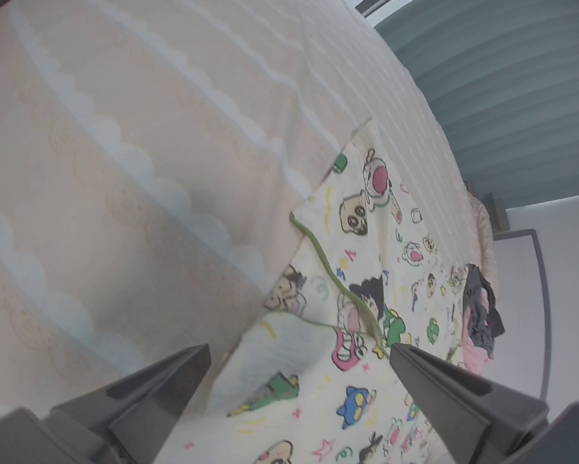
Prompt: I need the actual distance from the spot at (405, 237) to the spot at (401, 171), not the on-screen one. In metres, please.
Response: about 0.120 m

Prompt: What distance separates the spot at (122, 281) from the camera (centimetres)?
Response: about 7.5 cm

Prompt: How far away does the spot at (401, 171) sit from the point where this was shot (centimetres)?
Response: about 29.4 cm

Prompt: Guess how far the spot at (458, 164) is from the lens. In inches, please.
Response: about 46.8 in

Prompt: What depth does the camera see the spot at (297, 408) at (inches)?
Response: about 4.2 in

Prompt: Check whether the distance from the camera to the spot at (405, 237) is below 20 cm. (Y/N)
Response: N

